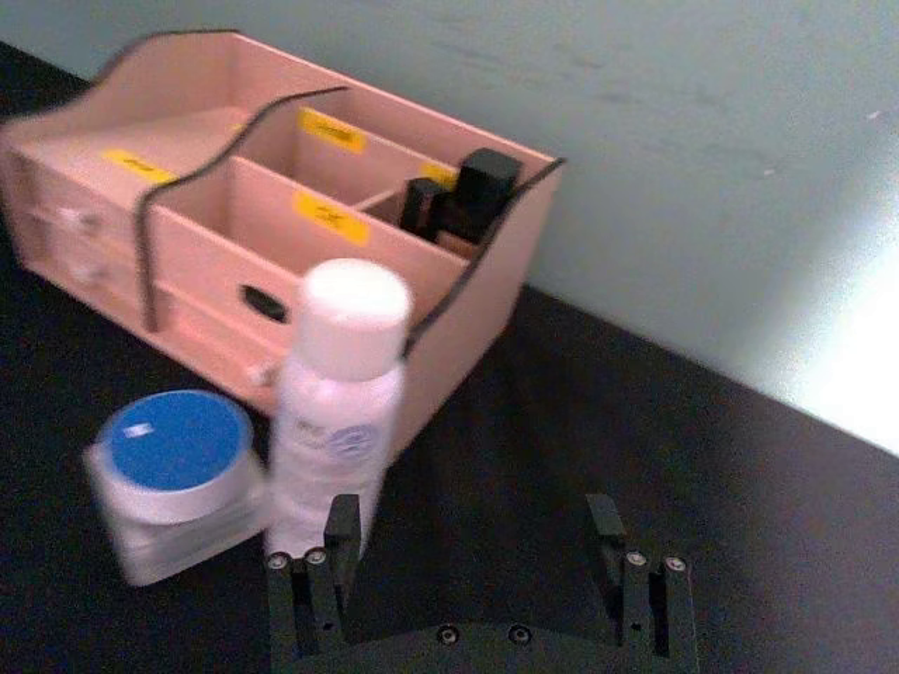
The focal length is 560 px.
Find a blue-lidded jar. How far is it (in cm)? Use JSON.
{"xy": [176, 479], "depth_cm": 21.3}
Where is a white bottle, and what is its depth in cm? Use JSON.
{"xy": [335, 407], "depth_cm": 18.0}
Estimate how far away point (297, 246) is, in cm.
33.0
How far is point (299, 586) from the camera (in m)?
0.134
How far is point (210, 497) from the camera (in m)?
0.219
